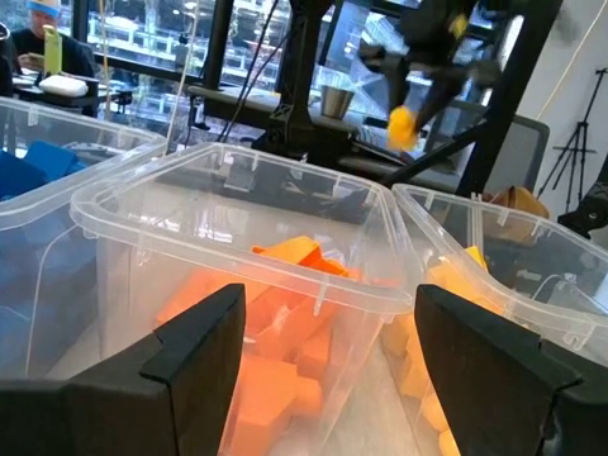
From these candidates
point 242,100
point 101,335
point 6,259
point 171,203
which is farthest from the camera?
point 242,100

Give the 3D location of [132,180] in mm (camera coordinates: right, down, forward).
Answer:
(-109, -30, 255)

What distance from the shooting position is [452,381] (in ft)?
0.284

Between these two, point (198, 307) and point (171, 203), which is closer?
point (198, 307)

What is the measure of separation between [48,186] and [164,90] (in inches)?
135.68

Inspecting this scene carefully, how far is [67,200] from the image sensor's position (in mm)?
212

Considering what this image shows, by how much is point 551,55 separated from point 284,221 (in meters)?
3.500

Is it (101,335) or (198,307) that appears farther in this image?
(101,335)

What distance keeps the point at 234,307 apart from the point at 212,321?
1.1cm

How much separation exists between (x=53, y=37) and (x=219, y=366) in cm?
264.4

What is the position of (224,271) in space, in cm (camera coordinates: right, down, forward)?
(-3.8, 2.1, 19.4)

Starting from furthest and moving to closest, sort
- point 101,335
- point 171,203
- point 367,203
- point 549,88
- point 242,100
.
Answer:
point 549,88 > point 242,100 > point 367,203 > point 171,203 > point 101,335

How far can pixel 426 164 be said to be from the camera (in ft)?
2.499

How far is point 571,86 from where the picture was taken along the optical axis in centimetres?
319.8

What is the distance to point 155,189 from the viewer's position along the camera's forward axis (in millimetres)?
289

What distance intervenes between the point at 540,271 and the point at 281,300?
0.354 m

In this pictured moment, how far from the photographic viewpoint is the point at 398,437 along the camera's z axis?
0.302 metres

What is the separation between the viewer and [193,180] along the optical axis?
1.213 feet

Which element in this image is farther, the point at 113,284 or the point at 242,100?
the point at 242,100

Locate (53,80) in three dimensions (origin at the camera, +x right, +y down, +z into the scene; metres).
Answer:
(-1.191, -0.702, 1.882)

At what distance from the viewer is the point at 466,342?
8.1 centimetres

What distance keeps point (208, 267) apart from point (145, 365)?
0.141m

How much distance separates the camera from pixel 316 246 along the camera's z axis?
354 millimetres
